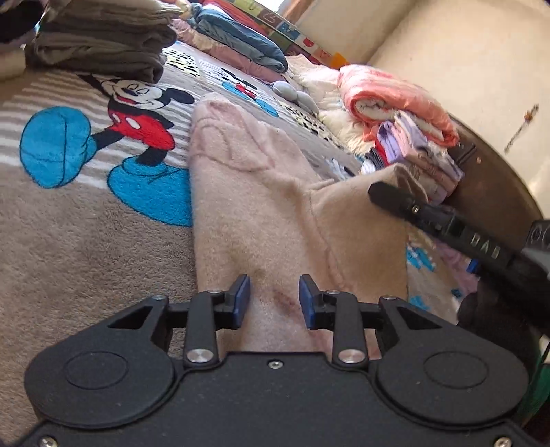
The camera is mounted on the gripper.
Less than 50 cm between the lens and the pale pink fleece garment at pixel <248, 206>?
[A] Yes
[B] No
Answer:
[A] Yes
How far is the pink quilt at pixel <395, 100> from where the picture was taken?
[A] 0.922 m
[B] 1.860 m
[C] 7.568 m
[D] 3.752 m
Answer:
[A] 0.922 m
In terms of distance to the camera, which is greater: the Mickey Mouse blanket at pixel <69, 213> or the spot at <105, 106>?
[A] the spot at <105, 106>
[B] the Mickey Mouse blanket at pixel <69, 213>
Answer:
[A] the spot at <105, 106>
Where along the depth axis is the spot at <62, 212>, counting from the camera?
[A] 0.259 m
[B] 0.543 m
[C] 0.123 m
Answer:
[C] 0.123 m
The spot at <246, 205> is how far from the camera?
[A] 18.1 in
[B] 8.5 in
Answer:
[B] 8.5 in
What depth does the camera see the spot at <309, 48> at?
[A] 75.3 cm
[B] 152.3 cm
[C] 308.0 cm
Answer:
[B] 152.3 cm
